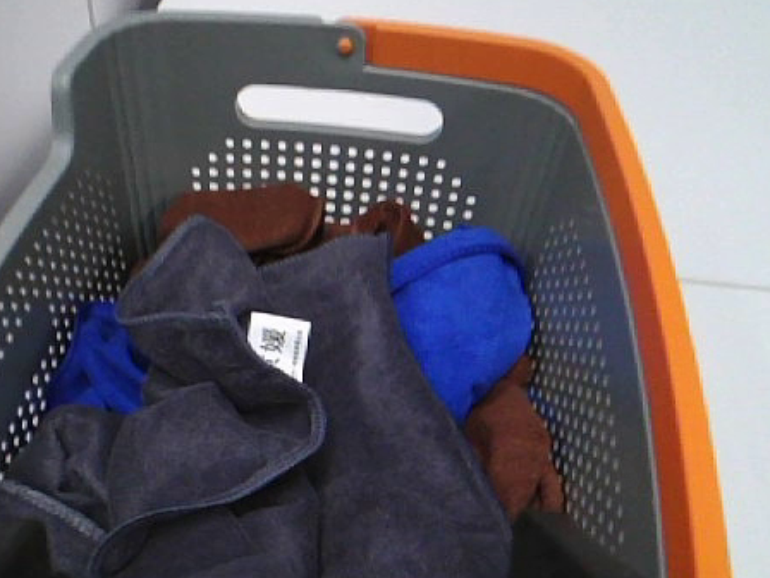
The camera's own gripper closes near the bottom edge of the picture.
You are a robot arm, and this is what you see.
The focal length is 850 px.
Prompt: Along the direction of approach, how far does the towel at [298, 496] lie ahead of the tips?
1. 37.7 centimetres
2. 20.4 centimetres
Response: 2

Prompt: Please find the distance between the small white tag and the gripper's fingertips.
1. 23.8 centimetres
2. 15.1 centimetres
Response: 1

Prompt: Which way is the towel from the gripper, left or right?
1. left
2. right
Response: 2

